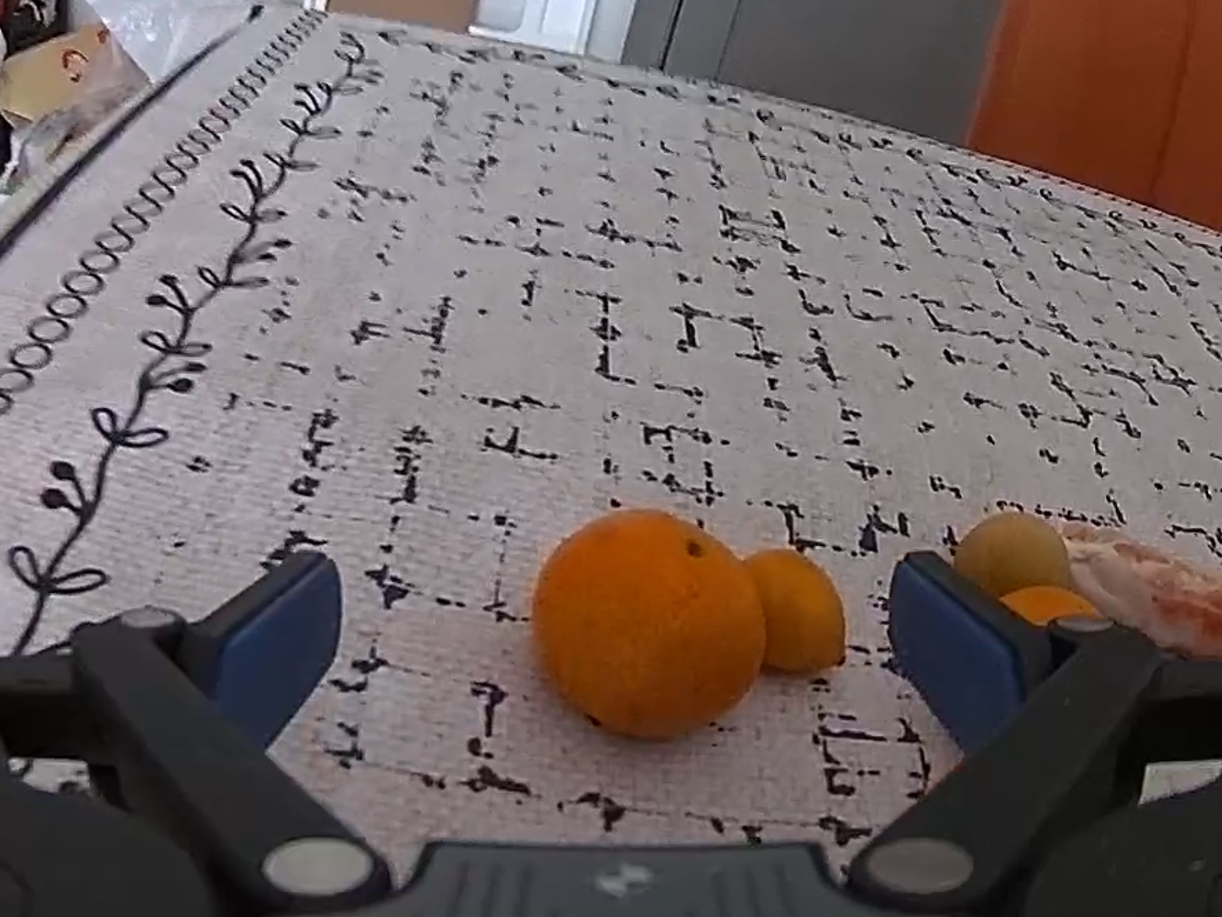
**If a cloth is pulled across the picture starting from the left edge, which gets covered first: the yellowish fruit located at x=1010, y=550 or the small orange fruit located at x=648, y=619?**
The small orange fruit.

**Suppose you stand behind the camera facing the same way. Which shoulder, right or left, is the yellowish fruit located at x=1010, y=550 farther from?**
Left.

